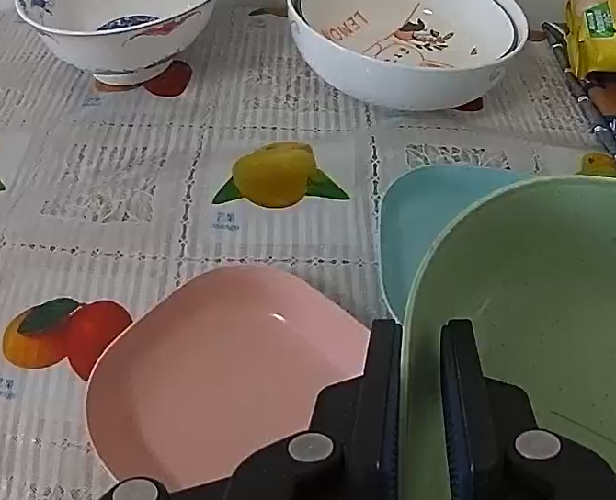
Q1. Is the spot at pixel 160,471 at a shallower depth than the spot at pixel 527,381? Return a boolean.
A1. False

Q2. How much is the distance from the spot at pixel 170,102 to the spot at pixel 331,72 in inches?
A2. About 5.1 in

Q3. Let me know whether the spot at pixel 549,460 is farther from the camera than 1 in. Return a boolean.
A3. True

